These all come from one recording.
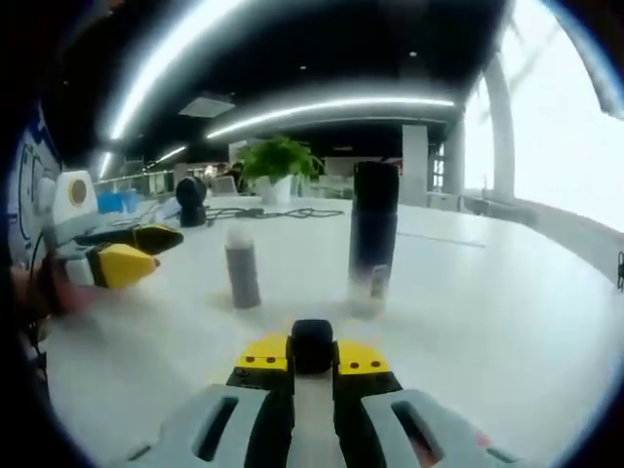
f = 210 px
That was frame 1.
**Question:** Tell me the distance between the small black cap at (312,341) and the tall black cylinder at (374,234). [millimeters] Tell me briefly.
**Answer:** approx 86 millimeters

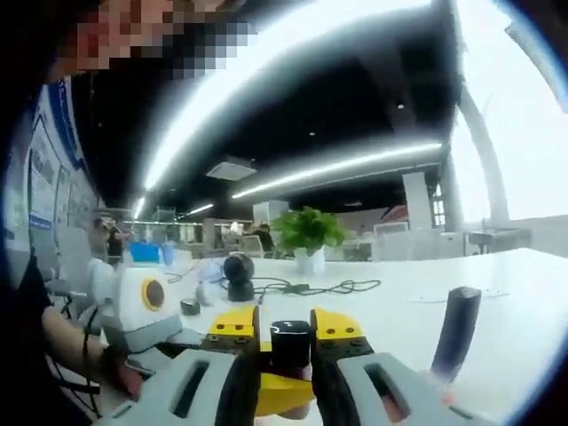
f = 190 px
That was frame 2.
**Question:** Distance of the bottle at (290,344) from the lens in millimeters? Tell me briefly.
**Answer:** Approximately 92 millimeters.

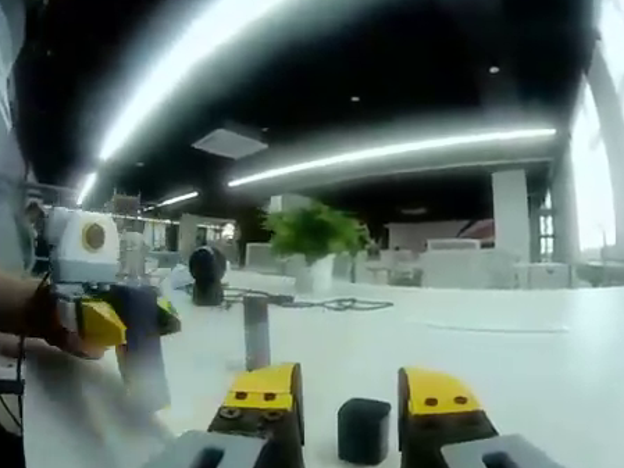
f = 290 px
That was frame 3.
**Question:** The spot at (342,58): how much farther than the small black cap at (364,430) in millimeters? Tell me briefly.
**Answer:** Close to 2299 millimeters.

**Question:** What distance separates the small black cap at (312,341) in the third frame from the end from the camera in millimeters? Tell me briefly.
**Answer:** Somewhere near 103 millimeters.

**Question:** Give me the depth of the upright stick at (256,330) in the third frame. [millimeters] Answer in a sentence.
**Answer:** I'd estimate 302 millimeters.

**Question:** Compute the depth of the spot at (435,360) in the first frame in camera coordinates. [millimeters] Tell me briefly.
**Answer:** Somewhere near 106 millimeters.

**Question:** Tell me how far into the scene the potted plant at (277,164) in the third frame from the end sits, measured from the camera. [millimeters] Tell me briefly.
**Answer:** Somewhere near 767 millimeters.

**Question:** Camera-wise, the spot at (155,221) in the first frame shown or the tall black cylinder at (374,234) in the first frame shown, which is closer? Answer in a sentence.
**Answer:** It's the tall black cylinder at (374,234) in the first frame shown.

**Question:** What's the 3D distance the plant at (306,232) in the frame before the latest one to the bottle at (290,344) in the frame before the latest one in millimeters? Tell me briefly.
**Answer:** Straight line: 739 millimeters.

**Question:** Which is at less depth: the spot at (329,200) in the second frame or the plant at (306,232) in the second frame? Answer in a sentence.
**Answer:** The plant at (306,232) in the second frame is nearer the lens.

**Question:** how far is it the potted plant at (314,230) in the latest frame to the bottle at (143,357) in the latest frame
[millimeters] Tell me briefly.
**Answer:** 824 millimeters

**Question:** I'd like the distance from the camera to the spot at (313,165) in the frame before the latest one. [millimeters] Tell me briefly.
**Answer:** Estimated at 4134 millimeters.

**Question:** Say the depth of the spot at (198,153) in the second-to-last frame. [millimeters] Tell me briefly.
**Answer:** 3198 millimeters from the camera.

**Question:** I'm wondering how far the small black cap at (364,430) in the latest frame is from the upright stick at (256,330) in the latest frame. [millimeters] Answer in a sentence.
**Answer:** It's about 181 millimeters.

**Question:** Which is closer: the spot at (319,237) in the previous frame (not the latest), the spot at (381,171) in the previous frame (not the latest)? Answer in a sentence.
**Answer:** The spot at (319,237) in the previous frame (not the latest) is closest.

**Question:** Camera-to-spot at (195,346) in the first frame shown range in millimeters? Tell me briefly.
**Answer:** Estimated at 115 millimeters.

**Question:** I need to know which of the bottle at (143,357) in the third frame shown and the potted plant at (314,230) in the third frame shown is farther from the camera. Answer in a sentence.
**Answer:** The potted plant is farther.

